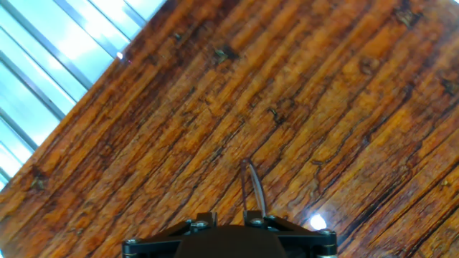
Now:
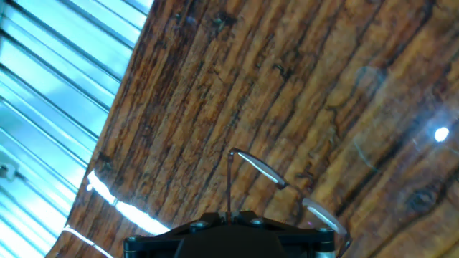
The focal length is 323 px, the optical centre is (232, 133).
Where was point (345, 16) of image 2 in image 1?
[341, 79]
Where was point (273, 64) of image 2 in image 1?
[268, 107]
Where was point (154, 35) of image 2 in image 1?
[146, 48]
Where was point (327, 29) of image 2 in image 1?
[323, 86]
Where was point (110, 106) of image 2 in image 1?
[66, 112]
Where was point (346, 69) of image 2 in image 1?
[335, 128]
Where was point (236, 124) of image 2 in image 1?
[217, 160]
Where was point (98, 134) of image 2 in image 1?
[39, 144]
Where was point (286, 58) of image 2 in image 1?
[281, 104]
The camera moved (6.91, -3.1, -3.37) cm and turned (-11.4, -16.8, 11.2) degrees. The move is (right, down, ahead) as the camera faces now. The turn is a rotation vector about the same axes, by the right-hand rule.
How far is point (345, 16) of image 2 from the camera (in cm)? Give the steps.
In image 1: (341, 79)
Lens distortion: small
With the camera's turn undone = (341, 79) rotated by (11.4, 16.8, -11.2) degrees = (450, -42)
Parallax in x = 450 - 345 = 105 px
Pixels from centre = 450 - 232 = 218 px
Depth = (focal length × move right - pixels from centre × move ahead) / parallax = (323 × 6.91 - 218 × (-3.37)) / 105 = (2231.93 - (-734.66)) / 105 = 2966.59 / 105 = 28.3 cm
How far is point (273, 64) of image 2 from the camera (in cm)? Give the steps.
In image 1: (268, 107)
Lens distortion: small
With the camera's turn undone = (268, 107) rotated by (11.4, 16.8, -11.2) degrees = (360, 18)
Parallax in x = 360 - 273 = 87 px
Pixels from centre = 360 - 232 = 128 px
Depth = (focal length × move right - pixels from centre × move ahead) / parallax = (323 × 6.91 - 128 × (-3.37)) / 87 = (2231.93 - (-431.36)) / 87 = 2663.29 / 87 = 30.6 cm
